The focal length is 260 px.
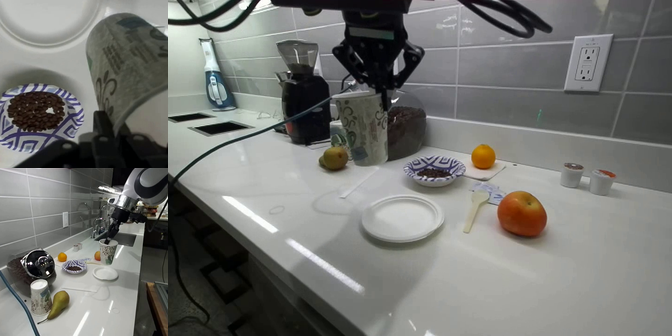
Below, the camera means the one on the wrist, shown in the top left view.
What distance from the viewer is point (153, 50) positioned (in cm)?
16.0

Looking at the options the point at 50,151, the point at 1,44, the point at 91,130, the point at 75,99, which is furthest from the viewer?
the point at 91,130

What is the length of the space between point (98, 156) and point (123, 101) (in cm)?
4.5

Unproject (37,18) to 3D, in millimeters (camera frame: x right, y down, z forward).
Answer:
(-58, -82, 326)

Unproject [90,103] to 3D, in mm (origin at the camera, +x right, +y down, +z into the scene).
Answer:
(10, 32, 434)

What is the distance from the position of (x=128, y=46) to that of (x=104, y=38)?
0.032 metres

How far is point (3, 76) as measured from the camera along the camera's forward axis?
37.2 centimetres

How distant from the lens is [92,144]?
0.124 m

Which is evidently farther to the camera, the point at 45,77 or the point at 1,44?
the point at 45,77

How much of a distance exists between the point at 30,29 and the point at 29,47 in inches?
0.95

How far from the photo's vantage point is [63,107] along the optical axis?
42.2 centimetres

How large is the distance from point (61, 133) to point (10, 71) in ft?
0.477

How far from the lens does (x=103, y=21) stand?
223 mm

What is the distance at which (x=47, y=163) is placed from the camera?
10.5cm

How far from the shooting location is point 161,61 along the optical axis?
149mm

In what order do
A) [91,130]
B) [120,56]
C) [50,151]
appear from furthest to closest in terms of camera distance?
[91,130] → [120,56] → [50,151]

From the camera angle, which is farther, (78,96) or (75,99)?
(78,96)

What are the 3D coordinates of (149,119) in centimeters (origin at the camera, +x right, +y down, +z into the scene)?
(5.1, 2.8, 20.8)

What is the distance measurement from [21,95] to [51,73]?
0.060m

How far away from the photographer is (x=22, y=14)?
320mm

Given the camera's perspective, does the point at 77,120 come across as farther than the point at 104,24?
Yes

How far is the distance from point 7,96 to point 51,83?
0.073 m

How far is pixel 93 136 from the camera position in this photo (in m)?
0.140
